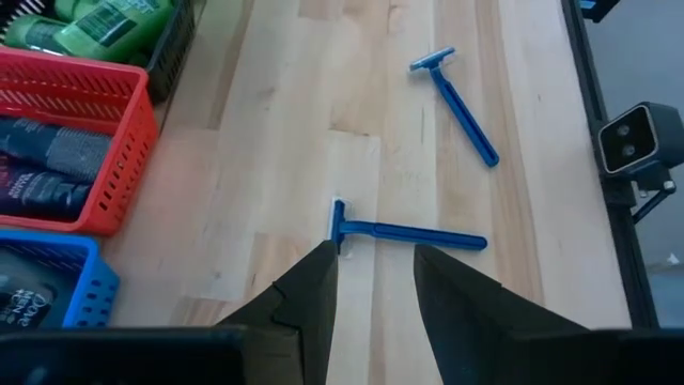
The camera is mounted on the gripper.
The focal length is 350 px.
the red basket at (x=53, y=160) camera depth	0.234 metres
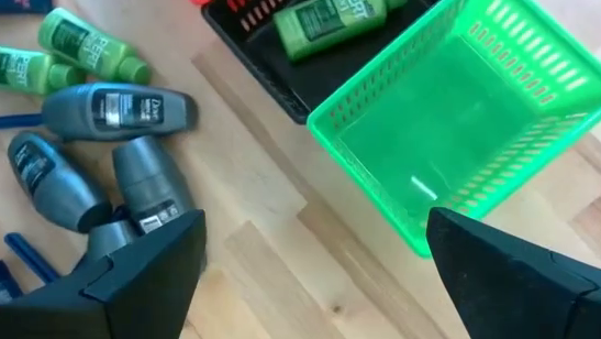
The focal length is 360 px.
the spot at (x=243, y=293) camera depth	0.277 metres
